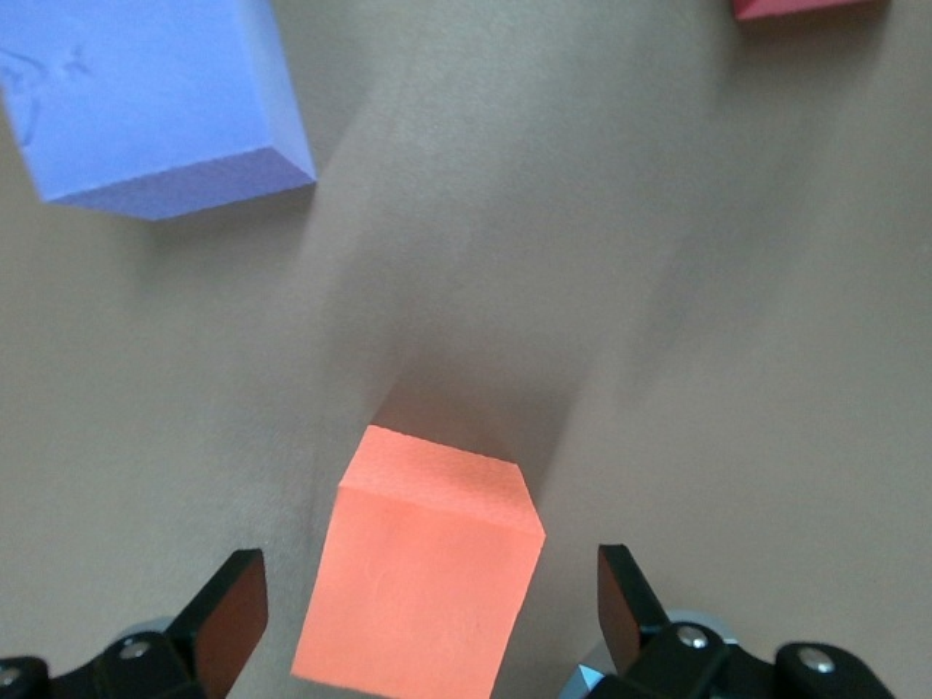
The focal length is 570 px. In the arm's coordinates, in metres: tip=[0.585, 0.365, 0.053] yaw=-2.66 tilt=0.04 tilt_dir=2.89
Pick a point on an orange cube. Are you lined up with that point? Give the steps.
Orange cube: at (420, 583)
Going straight down, the gripper lands at: (432, 557)
Error right in the picture ≈ -0.004 m
Error up in the picture ≈ -0.007 m
Picture right, in the arm's axes = (cos(yaw), sin(yaw)) = (cos(-2.66), sin(-2.66)) = (-0.886, -0.463)
Picture up, in the arm's axes = (-sin(yaw), cos(yaw)) = (0.463, -0.886)
Move = error right × picture right + error up × picture up = -0.004 × (-0.886, -0.463) + (-0.007) × (0.463, -0.886) = (0.000, 0.008) m
Goal = tip + move = (0.585, 0.365) + (0.000, 0.008) = (0.585, 0.373) m
Distance to move = √(0.000² + 0.008²) = 0.008 m
Lined up (within 0.02 m)? 0.008 < 0.02, so yes
